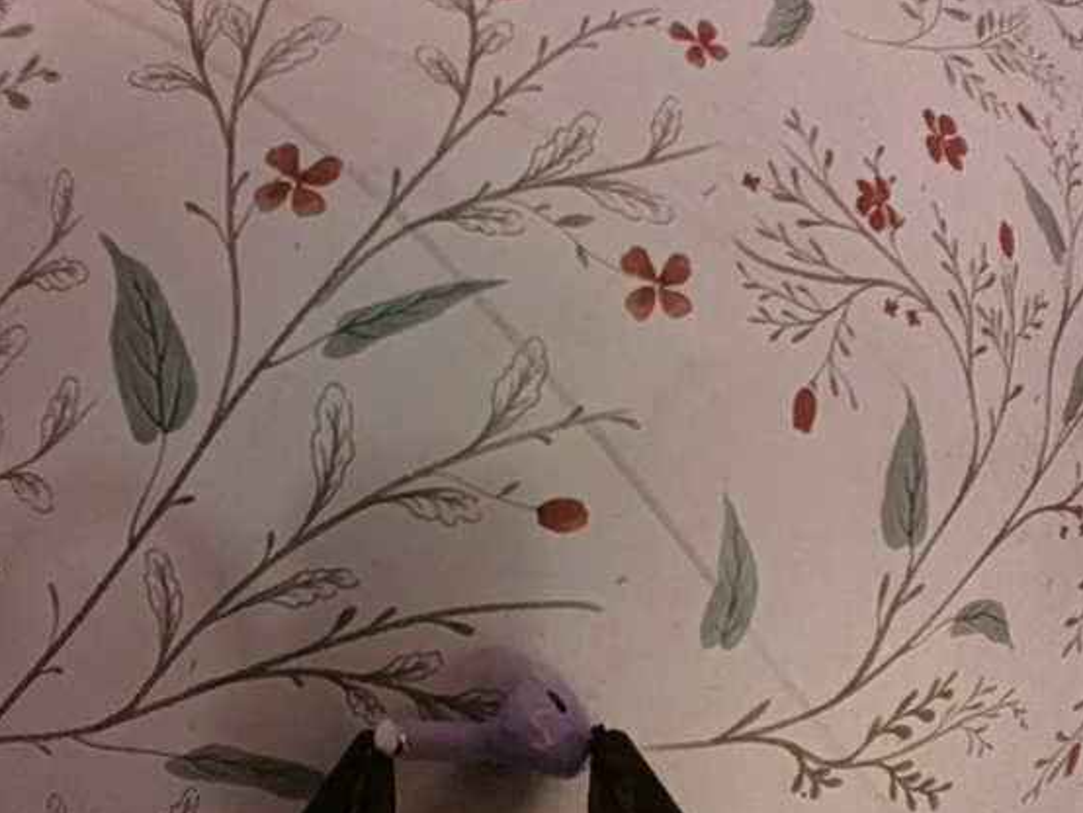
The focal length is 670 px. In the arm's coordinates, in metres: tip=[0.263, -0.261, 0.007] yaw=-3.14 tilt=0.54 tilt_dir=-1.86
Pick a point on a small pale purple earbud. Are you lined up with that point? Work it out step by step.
Small pale purple earbud: at (542, 727)
Spot straight below the gripper: (488, 747)
Gap right in the picture ~ 0.009 m
Gap up in the picture ~ 0.003 m
Picture right, in the arm's axes = (cos(yaw), sin(yaw)) = (cos(-3.14), sin(-3.14)) = (-1.000, -0.002)
Picture up, in the arm's axes = (-sin(yaw), cos(yaw)) = (0.002, -1.000)
Move = gap right * picture right + gap up * picture up = 0.009 * (-1.000, -0.002) + 0.003 * (0.002, -1.000) = (-0.009, -0.003) m
New position = tip + move = (0.263, -0.261) + (-0.009, -0.003) = (0.254, -0.264) m
Distance to move = sqrt((-0.009)**2 + (-0.003)**2) = 0.009 m
Lined up (within 0.02 m)? 0.009 < 0.02, so yes
